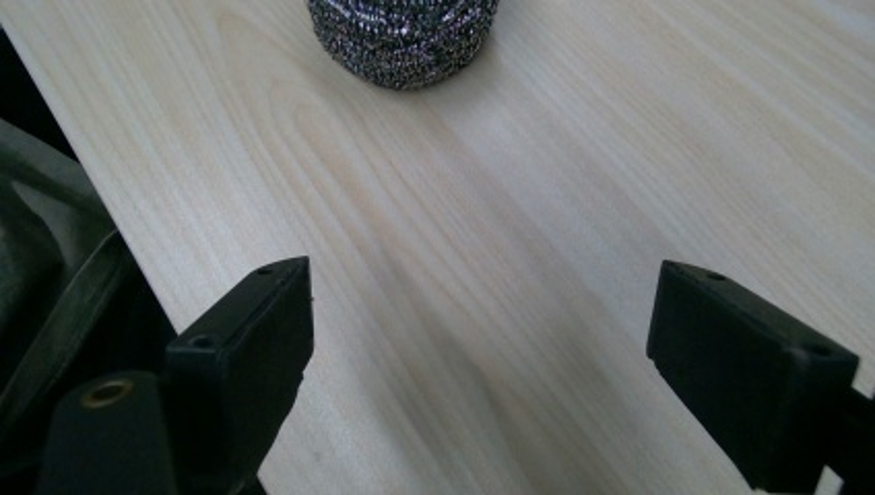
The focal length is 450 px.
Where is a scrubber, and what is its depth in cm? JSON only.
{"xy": [405, 36], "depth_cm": 12.2}
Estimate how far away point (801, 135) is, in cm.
13.5
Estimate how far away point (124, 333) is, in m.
0.250
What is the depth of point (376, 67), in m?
0.134
